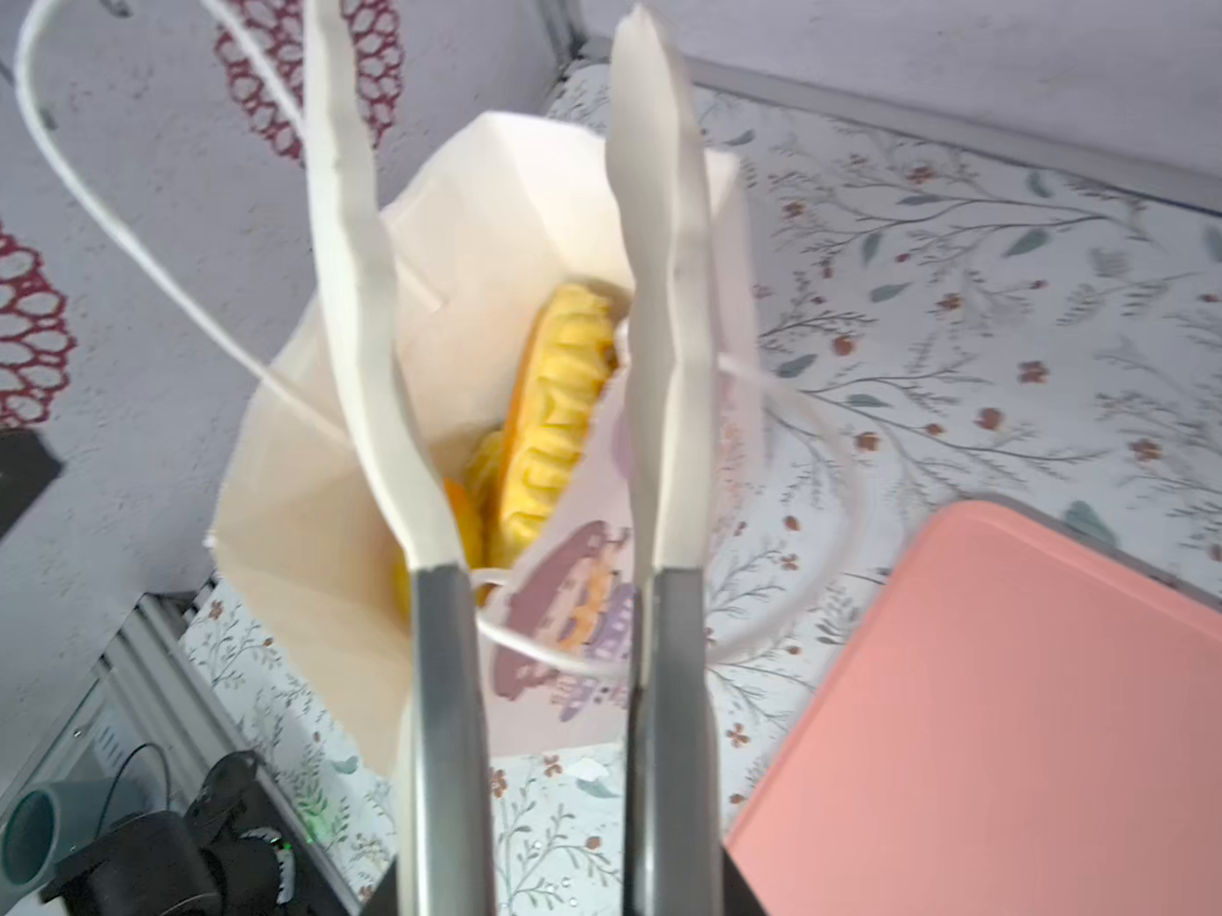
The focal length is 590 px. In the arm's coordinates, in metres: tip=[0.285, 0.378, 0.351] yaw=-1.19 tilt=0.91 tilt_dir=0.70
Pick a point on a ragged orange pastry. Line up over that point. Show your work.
Ragged orange pastry: at (566, 368)
Spot straight below the gripper: (557, 851)
Offset right in the picture ≈ -0.044 m
Offset up in the picture ≈ 0.175 m
Picture right, in the arm's axes = (cos(yaw), sin(yaw)) = (cos(-1.19), sin(-1.19)) = (0.372, -0.928)
Picture up, in the arm's axes = (-sin(yaw), cos(yaw)) = (0.928, 0.372)
Move = offset right × picture right + offset up × picture up = -0.044 × (0.372, -0.928) + 0.175 × (0.928, 0.372) = (0.146, 0.106) m
New position = tip + move = (0.285, 0.378) + (0.146, 0.106) = (0.431, 0.484) m
Length of the move = √(0.146² + 0.106²) = 0.180 m
Lined up to begin with (within 0.02 m)? 0.180 ≥ 0.02, so no
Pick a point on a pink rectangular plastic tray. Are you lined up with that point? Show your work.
Pink rectangular plastic tray: at (1072, 842)
Spot straight below the gripper: (557, 851)
Offset right in the picture ≈ 0.162 m
Offset up in the picture ≈ -0.027 m
Picture right, in the arm's axes = (cos(yaw), sin(yaw)) = (cos(-1.19), sin(-1.19)) = (0.372, -0.928)
Picture up, in the arm's axes = (-sin(yaw), cos(yaw)) = (0.928, 0.372)
Move = offset right × picture right + offset up × picture up = 0.162 × (0.372, -0.928) + (-0.027) × (0.928, 0.372) = (0.035, -0.160) m
New position = tip + move = (0.285, 0.378) + (0.035, -0.160) = (0.320, 0.218) m
Length of the move = √(0.035² + (-0.160)²) = 0.164 m
Lined up (within 0.02 m)? 0.164 ≥ 0.02, so no
